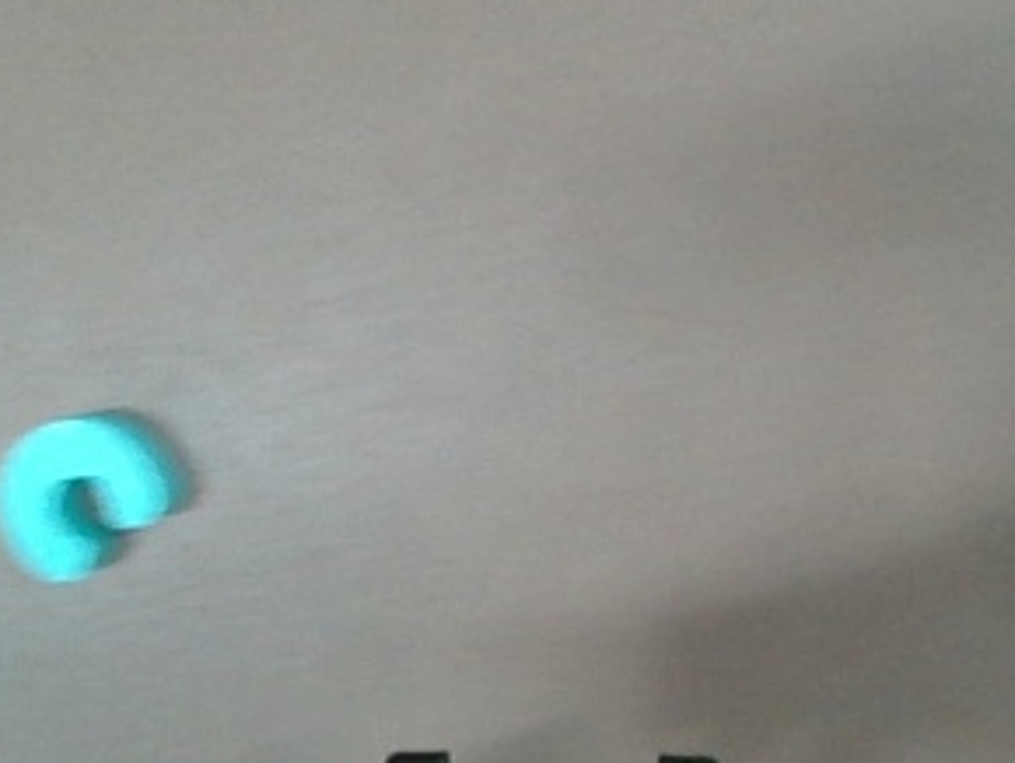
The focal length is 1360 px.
Prompt: Compared with the right side of the image, does the left side show less or more of the teal letter?
Response: more

Prompt: Which side should I shove the teal letter from, right or left, so it slides out of the frame across the more distant side edge?
Response: left

